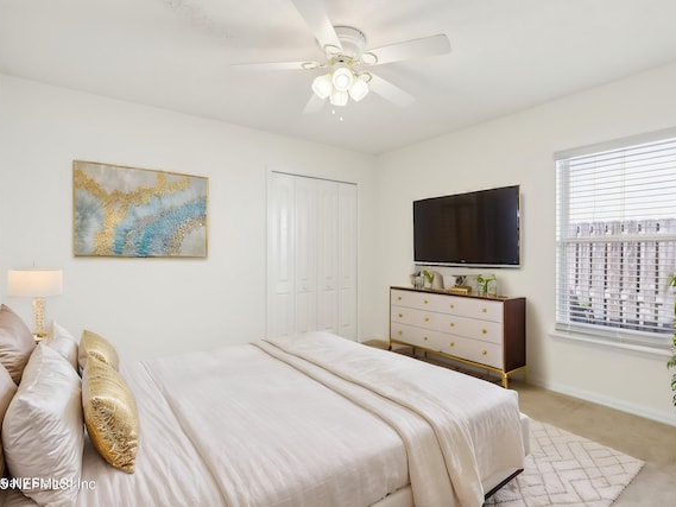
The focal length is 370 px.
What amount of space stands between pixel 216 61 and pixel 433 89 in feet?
5.77

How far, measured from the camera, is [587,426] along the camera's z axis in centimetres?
267

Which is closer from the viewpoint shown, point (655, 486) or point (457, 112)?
point (655, 486)

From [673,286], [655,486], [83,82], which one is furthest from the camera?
[83,82]

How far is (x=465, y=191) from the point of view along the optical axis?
13.6 ft

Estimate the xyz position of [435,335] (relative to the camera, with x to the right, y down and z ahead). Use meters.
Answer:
(1.07, 0.89, 3.98)

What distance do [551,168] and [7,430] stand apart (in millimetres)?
3983

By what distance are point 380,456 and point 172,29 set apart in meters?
2.68

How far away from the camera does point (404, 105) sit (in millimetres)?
2683

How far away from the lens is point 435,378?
2052 mm

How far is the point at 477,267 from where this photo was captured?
4.04m

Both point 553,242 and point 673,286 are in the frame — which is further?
point 553,242

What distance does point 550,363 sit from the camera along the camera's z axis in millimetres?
3416

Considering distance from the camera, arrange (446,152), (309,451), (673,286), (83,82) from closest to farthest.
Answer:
(309,451)
(673,286)
(83,82)
(446,152)

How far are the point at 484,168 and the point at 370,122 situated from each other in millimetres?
1332

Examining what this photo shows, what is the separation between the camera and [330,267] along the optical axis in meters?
4.88

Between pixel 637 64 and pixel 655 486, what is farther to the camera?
pixel 637 64

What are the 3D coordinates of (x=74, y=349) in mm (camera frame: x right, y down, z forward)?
(-1364, 499, 1924)

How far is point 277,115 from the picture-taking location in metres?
3.77

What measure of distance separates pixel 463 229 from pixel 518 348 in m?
1.35

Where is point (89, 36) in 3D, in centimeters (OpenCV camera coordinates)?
(-162, -142, 243)

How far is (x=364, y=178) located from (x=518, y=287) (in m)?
2.55

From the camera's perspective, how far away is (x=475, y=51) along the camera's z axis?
2.53 m
